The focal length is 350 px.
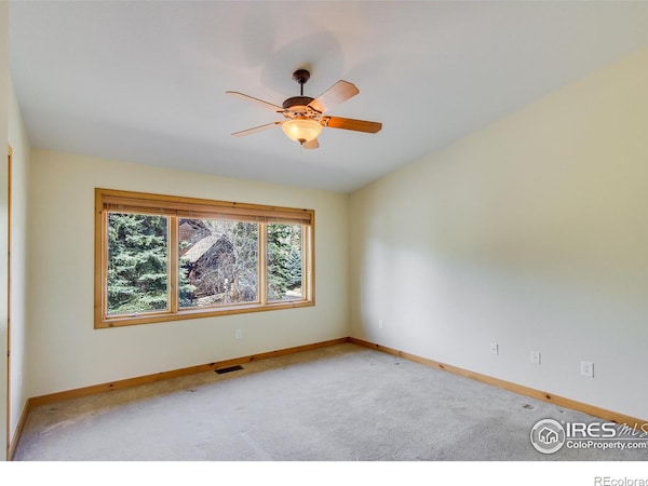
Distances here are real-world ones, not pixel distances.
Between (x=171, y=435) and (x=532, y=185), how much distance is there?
12.6 ft

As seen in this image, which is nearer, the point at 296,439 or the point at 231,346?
the point at 296,439

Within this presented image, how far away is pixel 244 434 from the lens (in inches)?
104

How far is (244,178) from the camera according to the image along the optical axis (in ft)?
14.6

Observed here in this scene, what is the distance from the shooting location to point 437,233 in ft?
14.0

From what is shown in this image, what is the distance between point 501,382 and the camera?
364 centimetres

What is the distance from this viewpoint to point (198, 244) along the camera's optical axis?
417cm

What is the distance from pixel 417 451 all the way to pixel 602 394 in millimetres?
1765

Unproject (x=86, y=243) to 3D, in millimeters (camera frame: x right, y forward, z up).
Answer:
(-2312, 3388, -5)

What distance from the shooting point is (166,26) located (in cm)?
201

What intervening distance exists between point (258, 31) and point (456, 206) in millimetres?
2885

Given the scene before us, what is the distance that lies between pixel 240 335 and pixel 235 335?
59 millimetres

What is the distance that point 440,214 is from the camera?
4.27 m

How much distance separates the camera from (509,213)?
11.9 feet

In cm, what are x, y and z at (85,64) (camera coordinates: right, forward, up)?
(-152, 221, 114)

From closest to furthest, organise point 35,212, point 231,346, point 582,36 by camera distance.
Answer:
point 582,36
point 35,212
point 231,346

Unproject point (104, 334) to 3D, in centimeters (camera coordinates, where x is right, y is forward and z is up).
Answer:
(-219, 346, -91)

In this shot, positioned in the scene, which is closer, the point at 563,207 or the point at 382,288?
the point at 563,207

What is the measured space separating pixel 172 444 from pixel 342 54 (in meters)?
3.00

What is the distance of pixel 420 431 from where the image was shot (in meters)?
2.72

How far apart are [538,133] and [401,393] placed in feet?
9.28

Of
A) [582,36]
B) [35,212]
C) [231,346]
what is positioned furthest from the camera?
[231,346]

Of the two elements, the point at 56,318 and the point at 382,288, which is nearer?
the point at 56,318
